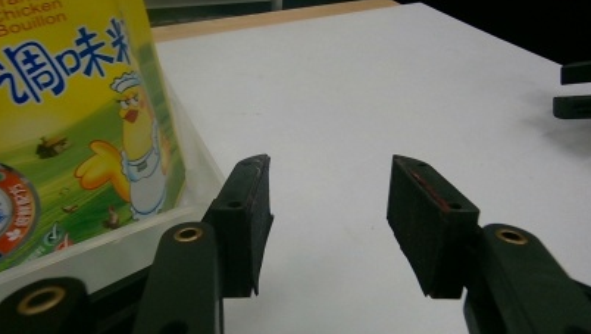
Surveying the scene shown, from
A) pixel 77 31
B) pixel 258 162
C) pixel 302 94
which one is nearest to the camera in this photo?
pixel 258 162

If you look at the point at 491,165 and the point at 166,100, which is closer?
the point at 166,100

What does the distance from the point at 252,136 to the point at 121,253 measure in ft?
0.635

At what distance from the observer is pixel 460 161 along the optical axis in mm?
289

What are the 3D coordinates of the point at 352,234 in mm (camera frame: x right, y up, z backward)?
(40, -47, -223)

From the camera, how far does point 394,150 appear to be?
0.950ft

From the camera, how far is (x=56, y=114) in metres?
0.126

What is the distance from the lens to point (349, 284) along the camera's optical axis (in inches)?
7.76

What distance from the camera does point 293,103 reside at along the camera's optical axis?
32.6cm

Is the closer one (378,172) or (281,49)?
(378,172)

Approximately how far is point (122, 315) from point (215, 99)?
0.275 metres

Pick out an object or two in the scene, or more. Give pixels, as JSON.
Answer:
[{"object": "clear plastic container", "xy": [181, 208]}]

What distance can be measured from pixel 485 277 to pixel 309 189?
185 millimetres

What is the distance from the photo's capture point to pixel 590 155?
31.4cm

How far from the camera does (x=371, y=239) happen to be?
0.222 metres

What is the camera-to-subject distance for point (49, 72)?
121 mm

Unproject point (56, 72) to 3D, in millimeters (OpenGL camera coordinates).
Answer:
(-92, 36, -123)

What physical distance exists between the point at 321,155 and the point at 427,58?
10.43 inches
